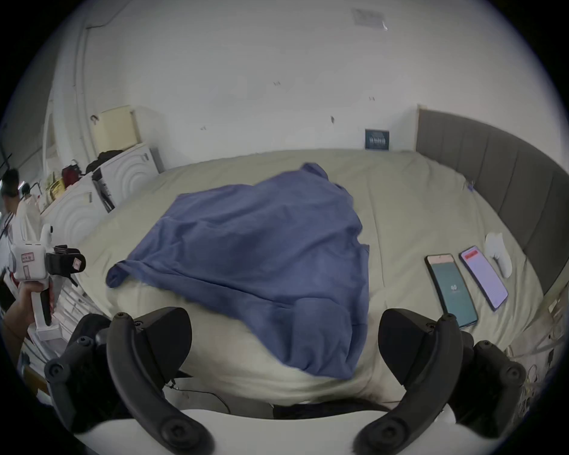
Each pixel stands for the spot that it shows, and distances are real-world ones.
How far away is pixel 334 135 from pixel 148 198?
1227 mm

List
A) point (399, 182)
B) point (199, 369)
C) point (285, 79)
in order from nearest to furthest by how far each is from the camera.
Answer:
point (199, 369) → point (399, 182) → point (285, 79)

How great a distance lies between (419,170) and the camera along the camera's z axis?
0.554m

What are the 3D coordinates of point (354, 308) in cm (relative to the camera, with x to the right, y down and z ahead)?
(9.9, 11.5, 21.3)

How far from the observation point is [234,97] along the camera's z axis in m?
0.956

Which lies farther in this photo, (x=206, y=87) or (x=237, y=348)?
(x=206, y=87)

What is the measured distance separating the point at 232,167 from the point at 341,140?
28.93 inches

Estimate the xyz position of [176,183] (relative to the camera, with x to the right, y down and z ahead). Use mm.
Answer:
(-624, -256, 841)

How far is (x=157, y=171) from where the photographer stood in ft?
4.241

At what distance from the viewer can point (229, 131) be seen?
1125 mm

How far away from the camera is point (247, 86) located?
2.946ft

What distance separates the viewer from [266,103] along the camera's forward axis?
0.960 meters

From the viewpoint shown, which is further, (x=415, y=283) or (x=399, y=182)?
(x=399, y=182)

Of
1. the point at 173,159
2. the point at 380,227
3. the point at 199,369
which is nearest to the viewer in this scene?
the point at 199,369

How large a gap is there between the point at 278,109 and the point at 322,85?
1.103 ft

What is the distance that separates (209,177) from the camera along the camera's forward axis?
2.606ft

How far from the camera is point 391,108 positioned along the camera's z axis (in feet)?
2.630

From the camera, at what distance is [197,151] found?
1263 mm

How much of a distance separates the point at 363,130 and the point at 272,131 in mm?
630

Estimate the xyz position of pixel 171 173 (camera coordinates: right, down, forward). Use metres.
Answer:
(-0.870, -0.417, 1.095)

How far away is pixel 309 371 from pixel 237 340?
0.382 ft

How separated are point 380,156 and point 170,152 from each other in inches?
67.64

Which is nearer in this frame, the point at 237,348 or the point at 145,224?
the point at 237,348
